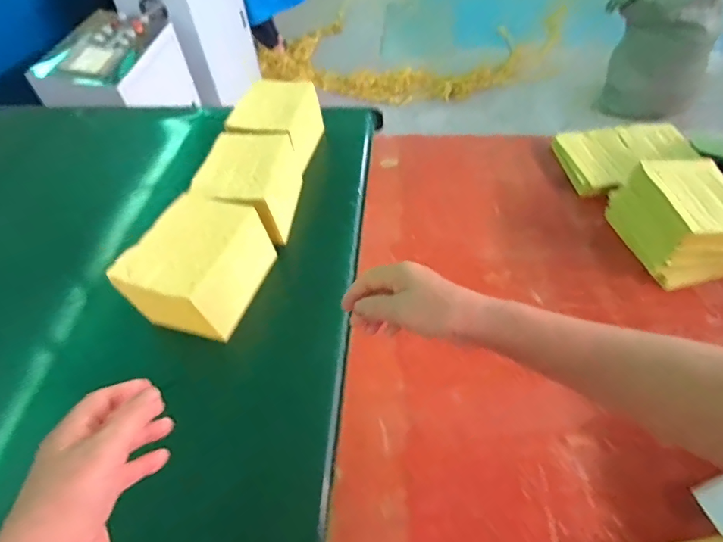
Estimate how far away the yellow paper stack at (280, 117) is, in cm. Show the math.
Edge pixels: (241, 97), (320, 140)
Actual span ≈ 17.0 cm
Span in the image = √((320 - 241)² + (140 - 97)²) = 90 px
Focal length ≈ 440 px
Depth = focal length · actual span / span in the image = 440 · 17.0 / 90 = 83.1 cm
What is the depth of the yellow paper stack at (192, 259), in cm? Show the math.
Edge pixels: (255, 210), (148, 321)
Actual span ≈ 20.9 cm
Span in the image = √((255 - 148)² + (321 - 210)²) = 154 px
Depth = focal length · actual span / span in the image = 440 · 20.9 / 154 = 59.7 cm
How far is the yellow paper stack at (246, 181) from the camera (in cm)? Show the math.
Edge pixels: (193, 177), (288, 238)
Actual span ≈ 18.5 cm
Span in the image = √((288 - 193)² + (238 - 177)²) = 113 px
Depth = focal length · actual span / span in the image = 440 · 18.5 / 113 = 72.0 cm
